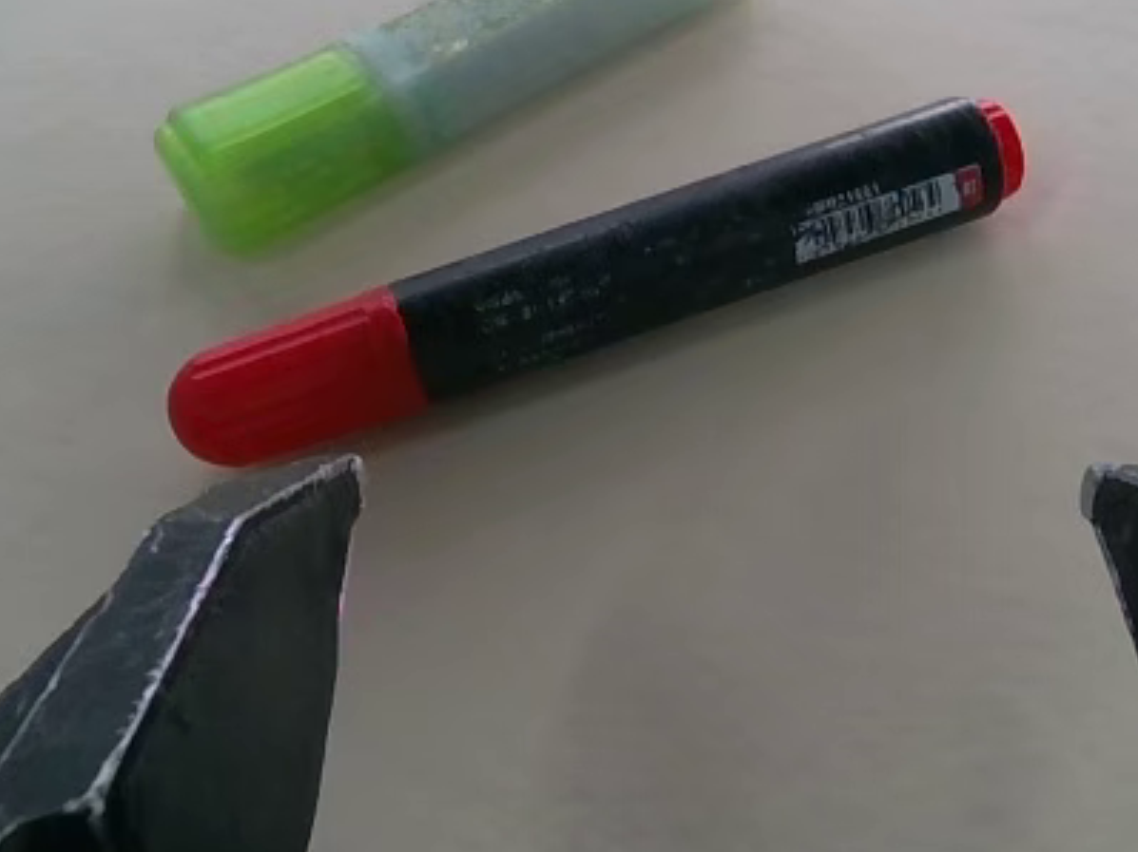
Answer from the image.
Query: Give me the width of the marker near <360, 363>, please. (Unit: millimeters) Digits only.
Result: 17
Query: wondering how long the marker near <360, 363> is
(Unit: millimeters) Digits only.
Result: 120
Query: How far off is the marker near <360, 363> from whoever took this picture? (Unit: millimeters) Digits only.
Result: 146
